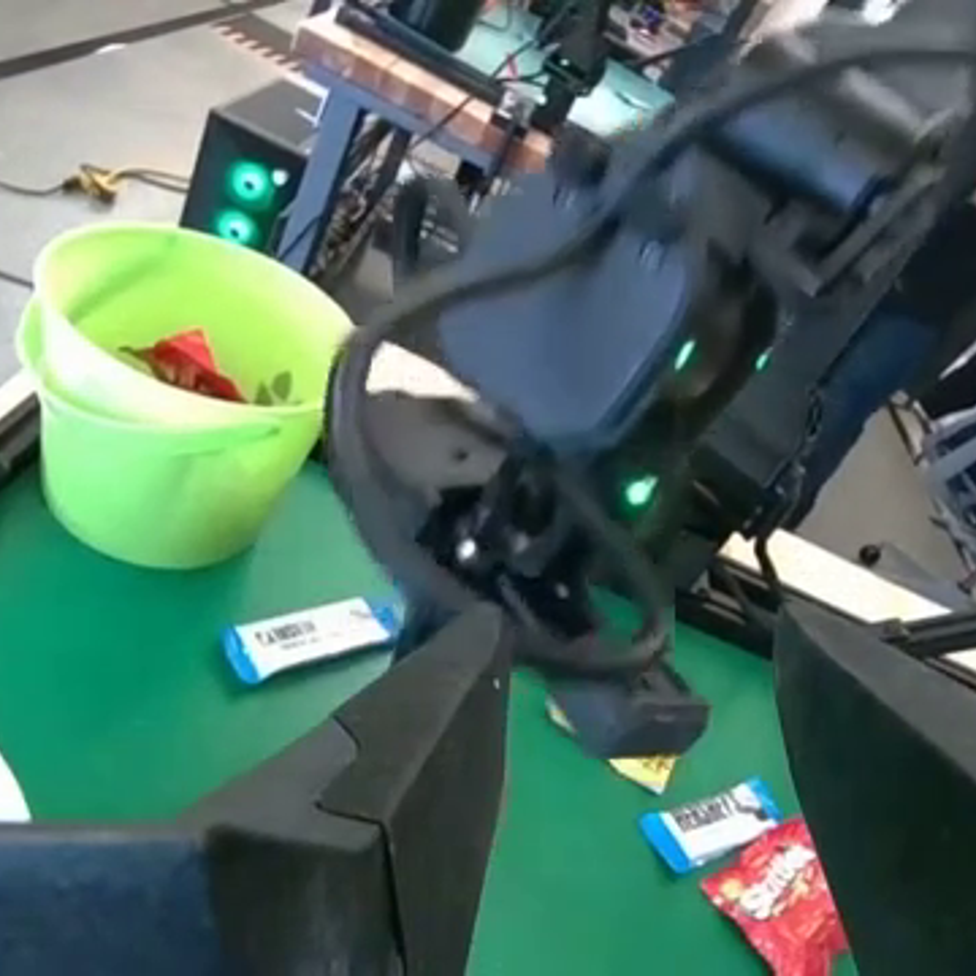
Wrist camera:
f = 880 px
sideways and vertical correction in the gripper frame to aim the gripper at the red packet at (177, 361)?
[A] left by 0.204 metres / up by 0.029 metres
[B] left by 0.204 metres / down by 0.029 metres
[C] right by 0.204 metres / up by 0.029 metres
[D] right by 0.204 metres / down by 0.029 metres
B
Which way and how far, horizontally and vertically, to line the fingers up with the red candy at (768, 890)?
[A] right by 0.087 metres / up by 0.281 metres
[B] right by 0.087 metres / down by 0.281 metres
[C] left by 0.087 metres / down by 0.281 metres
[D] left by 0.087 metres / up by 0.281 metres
B
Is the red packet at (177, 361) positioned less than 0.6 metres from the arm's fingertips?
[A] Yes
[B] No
A
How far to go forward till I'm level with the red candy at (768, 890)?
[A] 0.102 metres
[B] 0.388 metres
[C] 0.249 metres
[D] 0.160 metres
C
